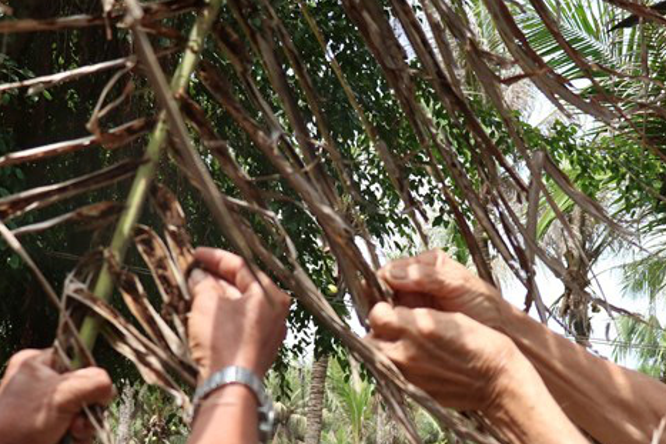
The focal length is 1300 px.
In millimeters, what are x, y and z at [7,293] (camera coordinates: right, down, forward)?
(-1875, 421, 7708)

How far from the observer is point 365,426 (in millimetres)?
31460

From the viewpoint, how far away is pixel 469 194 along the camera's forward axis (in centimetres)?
134

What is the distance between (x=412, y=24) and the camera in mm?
1290

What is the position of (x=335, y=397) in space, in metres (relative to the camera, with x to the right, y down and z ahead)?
(0.07, 4.48, 33.02)

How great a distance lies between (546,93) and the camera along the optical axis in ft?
4.85

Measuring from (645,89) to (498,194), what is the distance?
63 centimetres

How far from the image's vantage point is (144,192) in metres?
1.04

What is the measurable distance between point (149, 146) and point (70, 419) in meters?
0.22

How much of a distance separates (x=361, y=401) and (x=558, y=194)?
14.1 m

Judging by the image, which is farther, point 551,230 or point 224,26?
point 551,230

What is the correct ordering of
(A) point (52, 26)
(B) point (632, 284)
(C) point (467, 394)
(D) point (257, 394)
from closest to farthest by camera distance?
(D) point (257, 394), (A) point (52, 26), (C) point (467, 394), (B) point (632, 284)

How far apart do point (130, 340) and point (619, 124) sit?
32.0 inches

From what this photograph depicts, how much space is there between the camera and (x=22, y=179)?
6522 mm

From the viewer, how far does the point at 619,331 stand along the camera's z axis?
1.72 metres

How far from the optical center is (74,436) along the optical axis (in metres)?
1.01

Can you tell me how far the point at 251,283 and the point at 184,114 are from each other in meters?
0.21

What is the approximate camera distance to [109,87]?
1114mm

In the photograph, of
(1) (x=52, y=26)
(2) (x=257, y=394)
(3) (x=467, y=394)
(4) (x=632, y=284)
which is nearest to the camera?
(2) (x=257, y=394)

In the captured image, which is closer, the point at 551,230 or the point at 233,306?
the point at 233,306

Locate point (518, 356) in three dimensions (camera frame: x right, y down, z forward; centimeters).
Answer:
(20, 14, 135)

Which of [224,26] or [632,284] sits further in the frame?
[632,284]

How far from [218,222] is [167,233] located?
0.16 m
